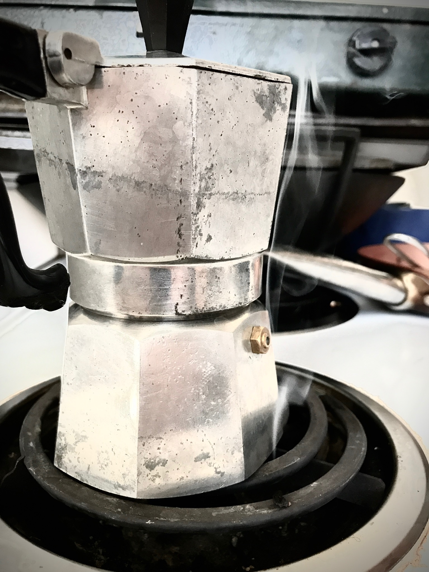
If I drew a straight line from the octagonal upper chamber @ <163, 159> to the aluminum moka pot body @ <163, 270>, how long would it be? ~0.042 m.
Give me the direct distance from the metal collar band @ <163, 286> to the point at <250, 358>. ~0.052 m.
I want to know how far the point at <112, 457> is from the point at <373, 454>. ~0.131 m.
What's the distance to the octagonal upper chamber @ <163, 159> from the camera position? ~0.192 m.
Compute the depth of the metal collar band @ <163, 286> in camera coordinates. ~0.213 m.
